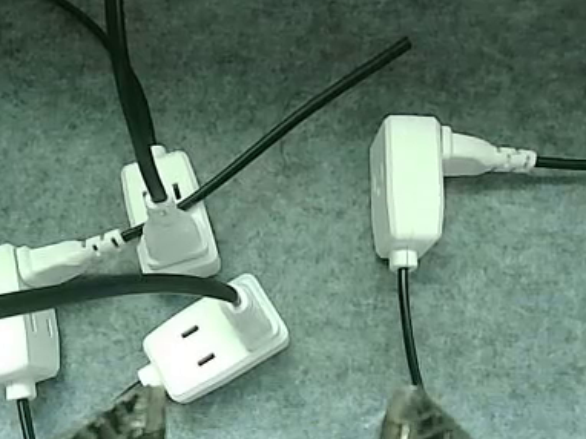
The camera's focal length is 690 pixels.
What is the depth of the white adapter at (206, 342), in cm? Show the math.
Physical size ≈ 3.0 cm
Edges: (187, 309), (229, 380)
Apparent size = √((229 − 187)² + (380 − 309)²) = 82 px
Distance from the camera = focal length × physical size / apparent size = 690 × 3.0 / 82 = 25.2 cm
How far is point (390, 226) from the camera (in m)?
0.246
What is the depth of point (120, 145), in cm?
29.2
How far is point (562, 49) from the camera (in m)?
0.283
